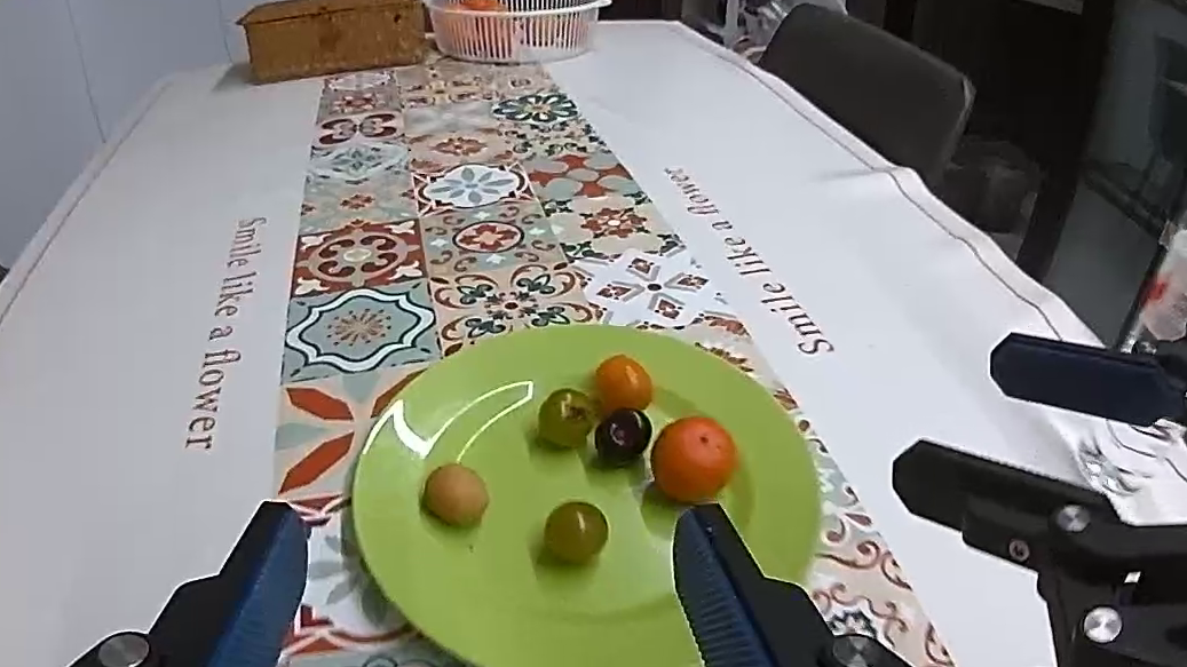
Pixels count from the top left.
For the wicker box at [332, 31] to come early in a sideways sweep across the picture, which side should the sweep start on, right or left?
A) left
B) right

A)

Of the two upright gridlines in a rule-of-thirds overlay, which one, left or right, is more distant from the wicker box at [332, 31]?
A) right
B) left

A)

